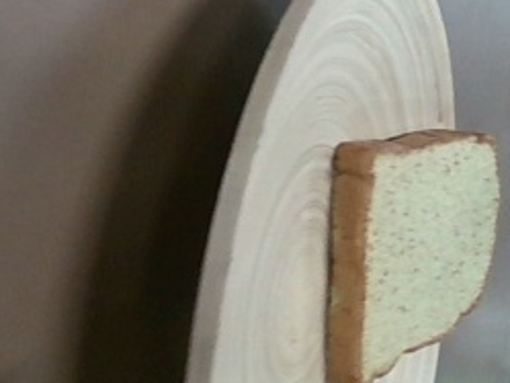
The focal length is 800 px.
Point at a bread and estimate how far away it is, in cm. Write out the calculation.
Pixel: (416, 197)
Endpoints: (410, 349), (417, 134)
Span in the image = √((417 − 410)² + (349 − 134)²) = 215 px
Actual span ≈ 10.7 cm
Depth = focal length × actual span ÷ span in the image = 800 × 10.7 ÷ 215 = 39.8 cm
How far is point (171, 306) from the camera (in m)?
0.263
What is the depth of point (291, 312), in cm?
33.1
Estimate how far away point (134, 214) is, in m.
0.239
